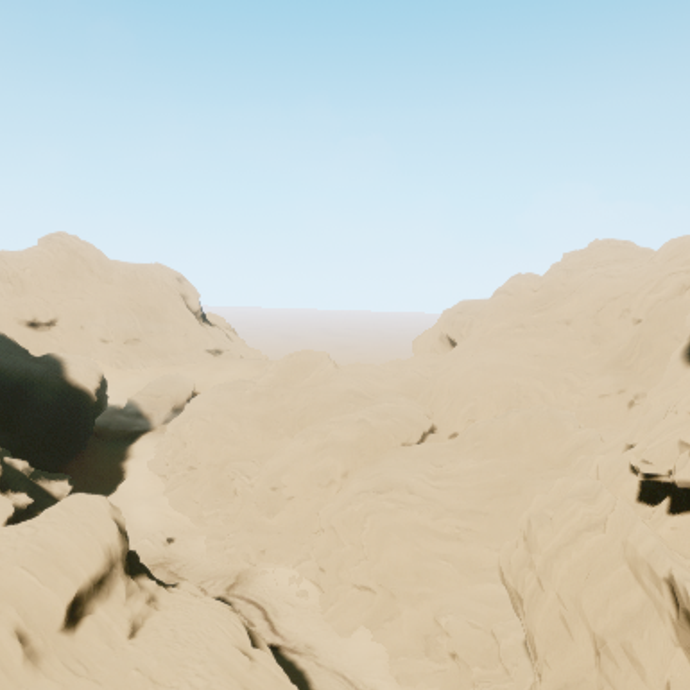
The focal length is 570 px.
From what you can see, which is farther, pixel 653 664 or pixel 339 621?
pixel 339 621

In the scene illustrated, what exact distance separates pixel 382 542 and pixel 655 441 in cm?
2304

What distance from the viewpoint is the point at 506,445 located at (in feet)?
134

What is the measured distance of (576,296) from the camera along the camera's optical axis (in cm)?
5235

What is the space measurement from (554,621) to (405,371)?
43705 millimetres

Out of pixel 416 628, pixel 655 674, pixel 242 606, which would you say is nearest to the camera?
pixel 655 674

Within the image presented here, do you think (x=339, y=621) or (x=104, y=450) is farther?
(x=104, y=450)

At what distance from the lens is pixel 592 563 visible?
17163 mm

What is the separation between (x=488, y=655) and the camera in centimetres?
3062

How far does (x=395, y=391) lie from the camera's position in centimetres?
5754

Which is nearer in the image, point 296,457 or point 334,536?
point 334,536

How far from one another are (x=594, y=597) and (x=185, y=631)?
62.9 ft

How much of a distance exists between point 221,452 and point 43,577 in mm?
30903

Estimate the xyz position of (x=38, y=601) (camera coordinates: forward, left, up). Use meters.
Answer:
(23.92, 13.34, -11.15)

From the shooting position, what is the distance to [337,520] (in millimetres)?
40374

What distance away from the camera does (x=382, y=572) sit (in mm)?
36754

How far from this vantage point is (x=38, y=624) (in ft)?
76.4

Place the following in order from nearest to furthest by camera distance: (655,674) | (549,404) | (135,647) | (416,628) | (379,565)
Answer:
(655,674) → (135,647) → (416,628) → (379,565) → (549,404)

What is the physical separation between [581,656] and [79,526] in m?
23.7

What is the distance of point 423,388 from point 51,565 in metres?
36.4

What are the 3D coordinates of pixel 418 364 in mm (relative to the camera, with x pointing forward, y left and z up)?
(63658, -7886, -2265)

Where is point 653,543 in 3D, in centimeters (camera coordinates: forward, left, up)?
(1510, -784, -512)

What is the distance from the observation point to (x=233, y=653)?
26247mm
